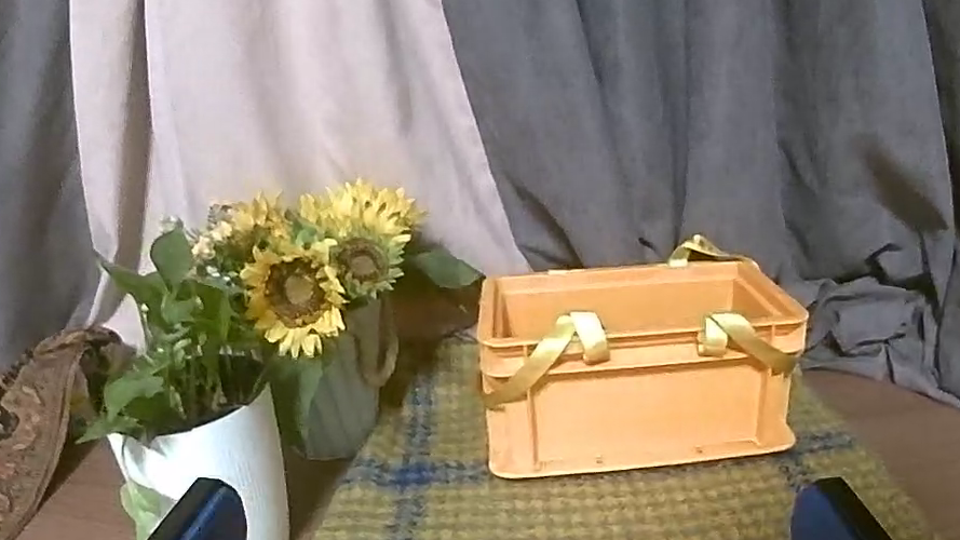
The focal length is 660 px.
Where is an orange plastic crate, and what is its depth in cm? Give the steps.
Position in the image: (640, 387)
Endpoints: (481, 380), (802, 351)
Apparent size = sqrt((802 - 481)^2 + (380 - 351)^2) = 322 px
True size: about 28.2 cm
Distance = focal length * true size / apparent size = 660 * 28.2 / 322 = 57.8 cm
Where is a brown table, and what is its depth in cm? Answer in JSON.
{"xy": [959, 478], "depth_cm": 50.5}
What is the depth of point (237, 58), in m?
0.637
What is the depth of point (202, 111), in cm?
64.8
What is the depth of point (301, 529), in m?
0.533
